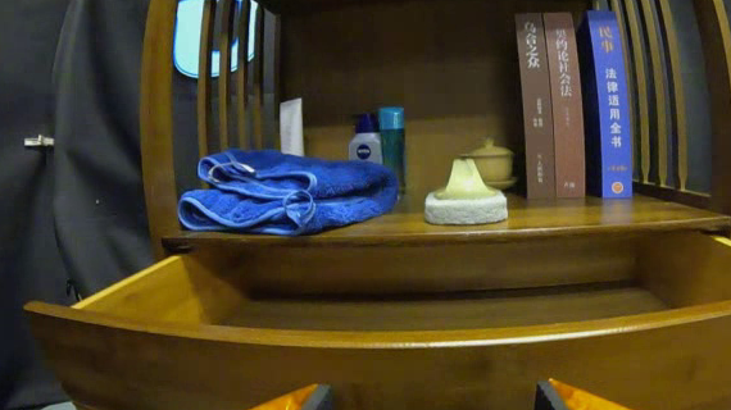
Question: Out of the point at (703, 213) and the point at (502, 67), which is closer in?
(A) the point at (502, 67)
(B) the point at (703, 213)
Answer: B

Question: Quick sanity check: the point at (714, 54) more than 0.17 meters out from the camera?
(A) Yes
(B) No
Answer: A

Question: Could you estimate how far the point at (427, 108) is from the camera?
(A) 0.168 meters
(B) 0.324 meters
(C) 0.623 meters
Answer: C

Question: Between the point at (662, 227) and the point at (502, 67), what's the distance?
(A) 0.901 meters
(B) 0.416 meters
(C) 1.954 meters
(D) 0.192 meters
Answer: B

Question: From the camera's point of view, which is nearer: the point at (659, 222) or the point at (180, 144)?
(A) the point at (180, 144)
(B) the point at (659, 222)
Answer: B

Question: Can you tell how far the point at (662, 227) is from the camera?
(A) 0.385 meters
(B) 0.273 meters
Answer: B

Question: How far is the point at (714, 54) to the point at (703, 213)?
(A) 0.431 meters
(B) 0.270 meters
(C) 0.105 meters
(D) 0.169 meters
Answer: D

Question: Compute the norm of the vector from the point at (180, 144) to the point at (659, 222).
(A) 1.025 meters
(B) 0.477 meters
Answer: A

